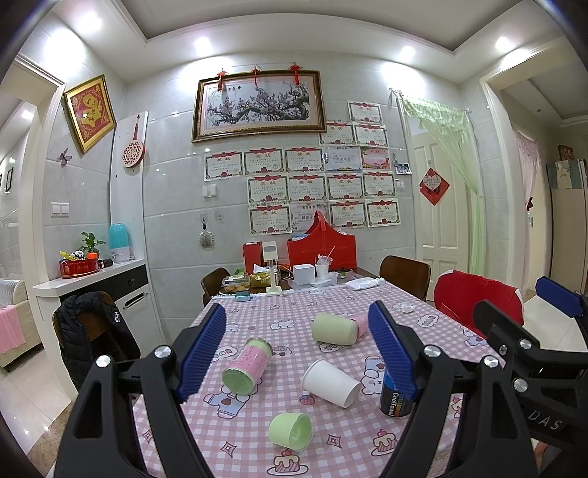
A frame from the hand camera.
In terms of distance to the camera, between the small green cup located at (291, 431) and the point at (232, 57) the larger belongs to the point at (232, 57).
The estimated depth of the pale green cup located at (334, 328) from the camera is 519 mm.
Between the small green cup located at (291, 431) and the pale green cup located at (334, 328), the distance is 316 mm.
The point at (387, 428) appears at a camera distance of 244 mm.
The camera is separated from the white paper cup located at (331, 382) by 325 mm.
